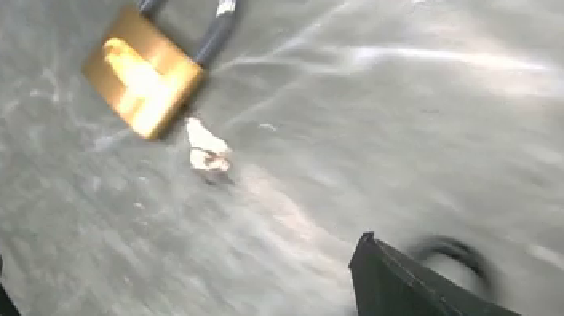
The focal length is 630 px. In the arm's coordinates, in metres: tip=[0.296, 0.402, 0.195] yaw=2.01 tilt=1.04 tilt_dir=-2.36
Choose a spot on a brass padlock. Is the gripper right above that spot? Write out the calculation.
Brass padlock: pixel (146, 77)
Going straight down, the gripper lands at: (371, 237)
Offset right in the picture ≈ -0.116 m
Offset up in the picture ≈ 0.087 m
Picture right, in the arm's axes = (cos(yaw), sin(yaw)) = (cos(2.01), sin(2.01)) = (-0.425, 0.905)
Picture up, in the arm's axes = (-sin(yaw), cos(yaw)) = (-0.905, -0.425)
Move = offset right × picture right + offset up × picture up = -0.116 × (-0.425, 0.905) + 0.087 × (-0.905, -0.425) = (-0.029, -0.142) m
Goal = tip + move = (0.296, 0.402) + (-0.029, -0.142) = (0.267, 0.260) m
Length of the move = √((-0.029)² + (-0.142)²) = 0.145 m
Lined up (within 0.02 m)? 0.145 ≥ 0.02, so no
